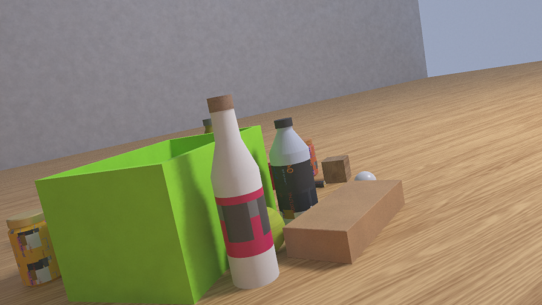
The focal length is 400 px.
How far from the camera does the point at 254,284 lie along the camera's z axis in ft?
1.569

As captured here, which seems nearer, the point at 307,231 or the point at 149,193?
the point at 149,193

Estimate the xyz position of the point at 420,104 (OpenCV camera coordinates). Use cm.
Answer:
(82.8, -26.6, 221.2)

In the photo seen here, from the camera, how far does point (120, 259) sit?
1.617 ft

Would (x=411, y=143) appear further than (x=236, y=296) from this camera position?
Yes

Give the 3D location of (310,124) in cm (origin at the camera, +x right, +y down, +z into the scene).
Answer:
(22.2, -15.4, 223.6)

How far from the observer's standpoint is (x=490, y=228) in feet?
1.702

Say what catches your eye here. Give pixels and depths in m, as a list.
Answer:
- bottle (240, 201): 0.463 m
- cube (336, 169): 0.882 m
- jar (33, 248): 0.602 m
- box (344, 221): 0.517 m

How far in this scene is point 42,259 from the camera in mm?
608

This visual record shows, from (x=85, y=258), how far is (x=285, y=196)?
0.995 feet

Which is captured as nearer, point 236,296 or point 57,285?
point 236,296

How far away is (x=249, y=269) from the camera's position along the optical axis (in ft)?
1.560

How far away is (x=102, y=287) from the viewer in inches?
20.22

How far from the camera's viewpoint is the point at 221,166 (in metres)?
0.464

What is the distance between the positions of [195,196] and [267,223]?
0.095 metres

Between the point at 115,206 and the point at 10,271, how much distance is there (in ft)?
1.288

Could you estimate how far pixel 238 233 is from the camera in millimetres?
469

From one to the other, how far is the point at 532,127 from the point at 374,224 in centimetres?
78.2
